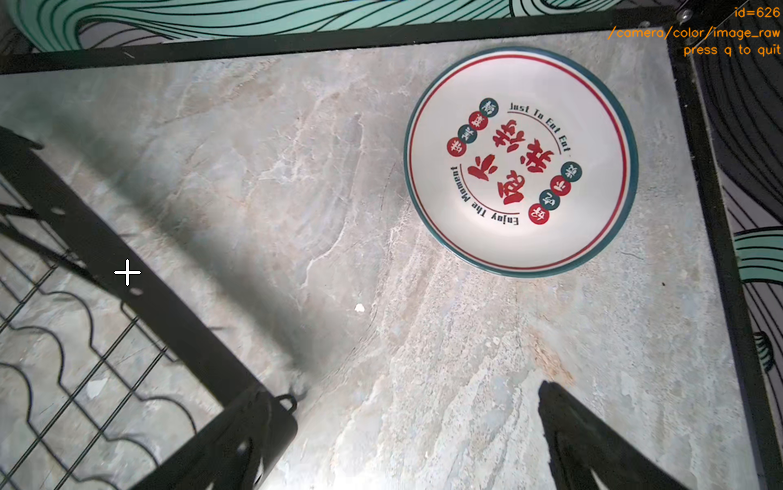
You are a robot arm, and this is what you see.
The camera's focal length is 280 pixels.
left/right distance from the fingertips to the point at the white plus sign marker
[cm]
Close to 20.9 centimetres to the left.

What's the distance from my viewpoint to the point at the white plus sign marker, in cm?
21.1 centimetres.

